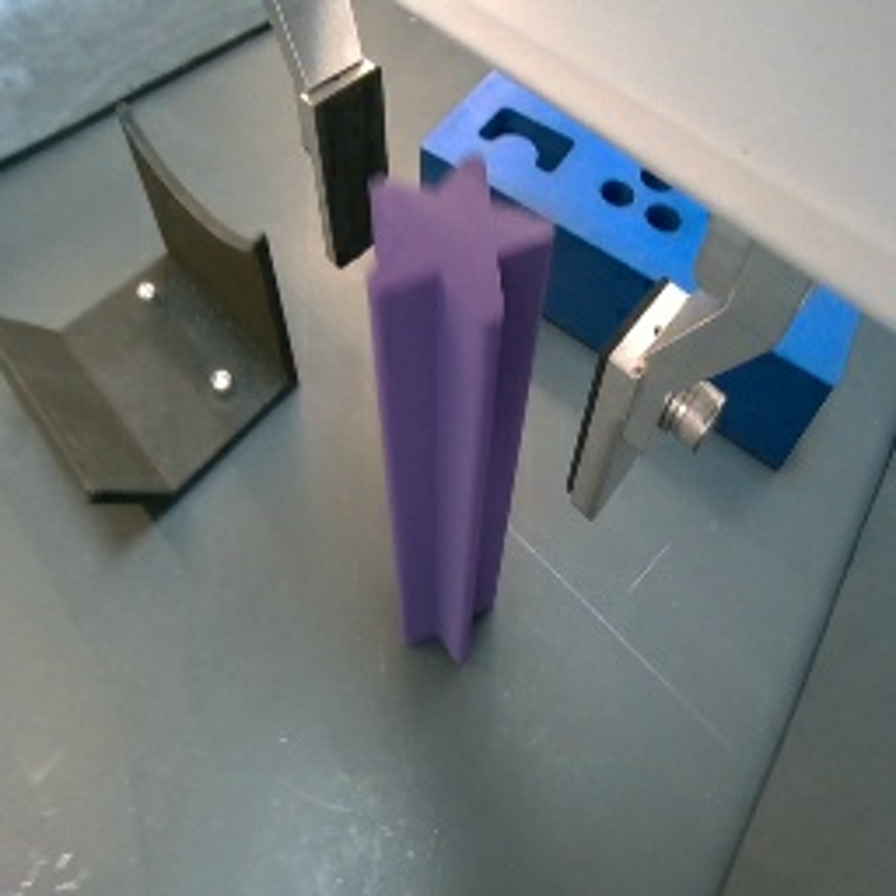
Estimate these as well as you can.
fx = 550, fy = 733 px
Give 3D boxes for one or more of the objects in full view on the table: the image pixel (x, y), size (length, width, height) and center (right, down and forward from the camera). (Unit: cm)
purple star-shaped prism: [456, 285]; [3.9, 3.7, 15.0]; [0.2, 1.0, 17.9] cm

